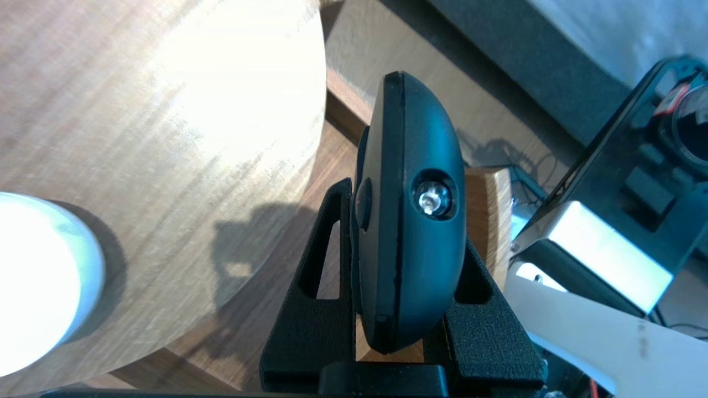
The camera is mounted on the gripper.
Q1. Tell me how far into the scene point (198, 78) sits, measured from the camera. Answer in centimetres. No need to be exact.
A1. Around 23 centimetres.

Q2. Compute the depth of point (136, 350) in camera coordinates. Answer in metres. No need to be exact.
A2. Around 0.22 metres.

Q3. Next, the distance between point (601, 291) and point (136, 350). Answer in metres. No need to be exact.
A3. Around 0.43 metres.

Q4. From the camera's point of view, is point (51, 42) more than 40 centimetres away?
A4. No.

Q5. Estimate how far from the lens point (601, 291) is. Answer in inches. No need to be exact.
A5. Around 15 inches.

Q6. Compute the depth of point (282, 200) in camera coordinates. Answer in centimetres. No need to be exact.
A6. Around 24 centimetres.

